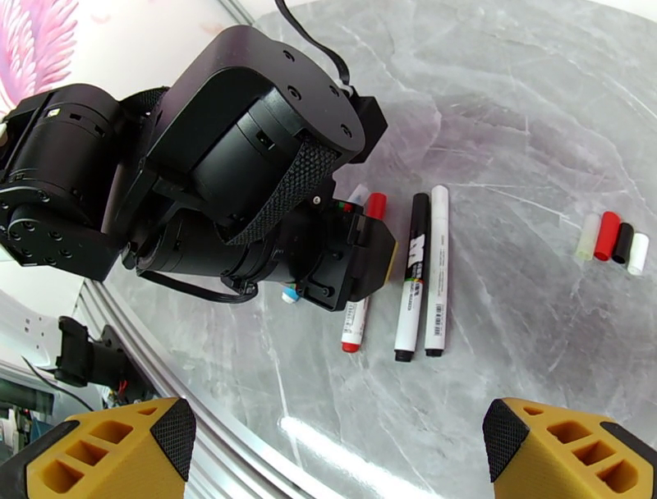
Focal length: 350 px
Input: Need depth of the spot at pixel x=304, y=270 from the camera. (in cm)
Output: 21.5
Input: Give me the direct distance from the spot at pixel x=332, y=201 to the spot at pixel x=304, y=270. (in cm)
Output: 4.7
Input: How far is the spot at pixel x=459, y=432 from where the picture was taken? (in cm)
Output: 22.4
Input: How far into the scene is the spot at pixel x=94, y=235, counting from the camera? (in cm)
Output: 11.2
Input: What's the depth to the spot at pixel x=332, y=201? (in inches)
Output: 8.6
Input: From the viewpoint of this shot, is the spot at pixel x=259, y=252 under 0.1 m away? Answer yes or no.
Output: no
